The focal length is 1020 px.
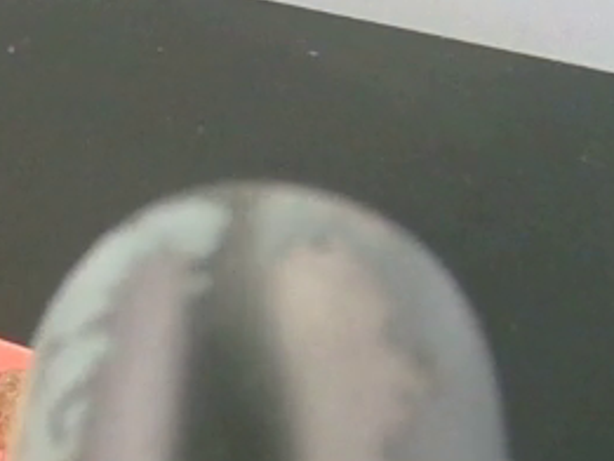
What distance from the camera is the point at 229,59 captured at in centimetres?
57.9

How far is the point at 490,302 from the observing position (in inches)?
17.33

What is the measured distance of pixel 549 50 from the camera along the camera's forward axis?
1.995 ft

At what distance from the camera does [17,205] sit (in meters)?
0.476

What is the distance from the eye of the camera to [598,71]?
0.582 metres

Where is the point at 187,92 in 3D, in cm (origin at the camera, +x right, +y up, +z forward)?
(-6.6, 7.2, 55.3)

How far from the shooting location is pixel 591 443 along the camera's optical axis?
38.5cm

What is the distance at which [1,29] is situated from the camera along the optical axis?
0.600 meters

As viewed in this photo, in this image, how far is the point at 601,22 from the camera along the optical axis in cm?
58.8

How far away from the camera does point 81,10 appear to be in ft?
2.026
